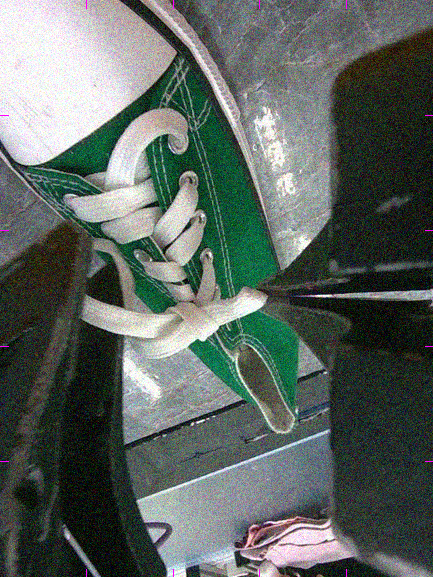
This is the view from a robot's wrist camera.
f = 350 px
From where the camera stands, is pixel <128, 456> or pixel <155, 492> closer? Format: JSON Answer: {"estimate": "pixel <128, 456>"}
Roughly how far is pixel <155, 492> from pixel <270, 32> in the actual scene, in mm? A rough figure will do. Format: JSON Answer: {"estimate_mm": 476}
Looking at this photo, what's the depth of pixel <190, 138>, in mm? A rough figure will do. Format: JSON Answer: {"estimate_mm": 137}
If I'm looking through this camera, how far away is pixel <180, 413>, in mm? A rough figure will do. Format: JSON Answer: {"estimate_mm": 337}
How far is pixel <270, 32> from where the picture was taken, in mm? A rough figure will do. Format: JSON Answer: {"estimate_mm": 150}
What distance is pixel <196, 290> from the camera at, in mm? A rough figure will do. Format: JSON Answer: {"estimate_mm": 154}
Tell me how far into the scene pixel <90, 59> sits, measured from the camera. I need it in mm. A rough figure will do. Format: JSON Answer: {"estimate_mm": 111}
